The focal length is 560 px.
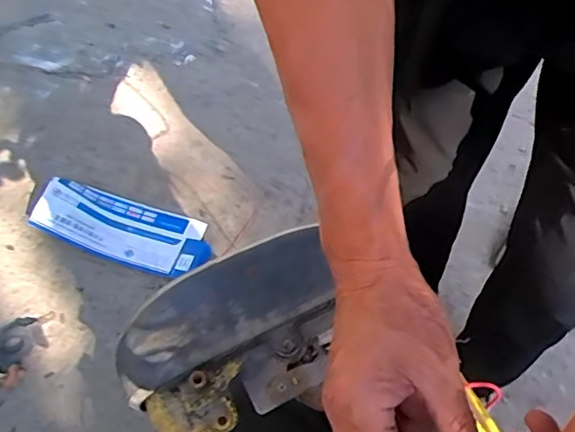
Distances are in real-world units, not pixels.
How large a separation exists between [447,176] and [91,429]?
747 mm

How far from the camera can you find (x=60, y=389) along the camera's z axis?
99.9 cm

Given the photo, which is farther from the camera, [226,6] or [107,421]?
[226,6]

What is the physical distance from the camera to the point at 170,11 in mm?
1540

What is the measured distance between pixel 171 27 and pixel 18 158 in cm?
55.0

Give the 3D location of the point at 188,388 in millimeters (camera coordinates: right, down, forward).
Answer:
(-84, 147, 475)

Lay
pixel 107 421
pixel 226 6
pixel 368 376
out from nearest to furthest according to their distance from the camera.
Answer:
pixel 368 376
pixel 107 421
pixel 226 6

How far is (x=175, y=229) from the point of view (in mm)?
1162

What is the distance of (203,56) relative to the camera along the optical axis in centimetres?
143.2

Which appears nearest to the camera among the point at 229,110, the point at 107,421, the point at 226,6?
the point at 107,421

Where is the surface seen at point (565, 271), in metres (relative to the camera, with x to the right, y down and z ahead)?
(0.298, 0.059, 0.595)

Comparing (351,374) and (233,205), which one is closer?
(351,374)

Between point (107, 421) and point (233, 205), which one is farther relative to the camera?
point (233, 205)

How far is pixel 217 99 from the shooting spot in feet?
4.472

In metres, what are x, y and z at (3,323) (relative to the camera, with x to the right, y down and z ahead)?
(-0.532, 0.201, 1.039)

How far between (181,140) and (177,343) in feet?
2.889

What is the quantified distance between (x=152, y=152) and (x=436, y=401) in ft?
3.525

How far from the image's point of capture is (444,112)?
0.620 metres

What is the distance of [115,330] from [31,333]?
0.147m

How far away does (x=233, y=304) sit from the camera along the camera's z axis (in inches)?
20.08

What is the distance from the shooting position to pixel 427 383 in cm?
30.1

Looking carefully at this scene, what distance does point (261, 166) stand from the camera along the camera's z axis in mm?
1276

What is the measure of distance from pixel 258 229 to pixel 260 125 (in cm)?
28.9
